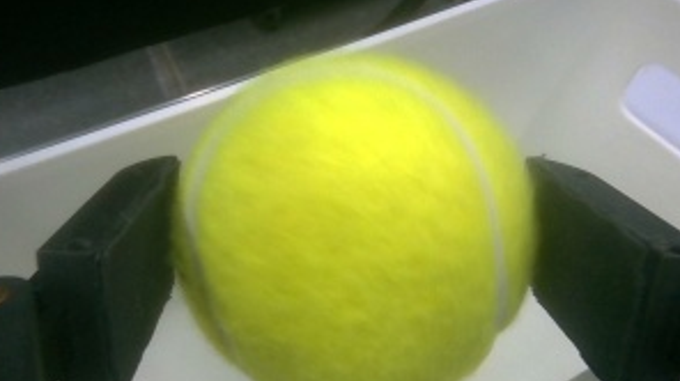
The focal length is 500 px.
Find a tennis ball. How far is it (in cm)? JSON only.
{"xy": [354, 228], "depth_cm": 7.3}
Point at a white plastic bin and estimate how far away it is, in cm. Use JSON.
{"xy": [547, 44], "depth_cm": 17.5}
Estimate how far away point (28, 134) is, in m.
1.172
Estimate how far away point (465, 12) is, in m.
0.148
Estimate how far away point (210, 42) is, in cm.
134.6
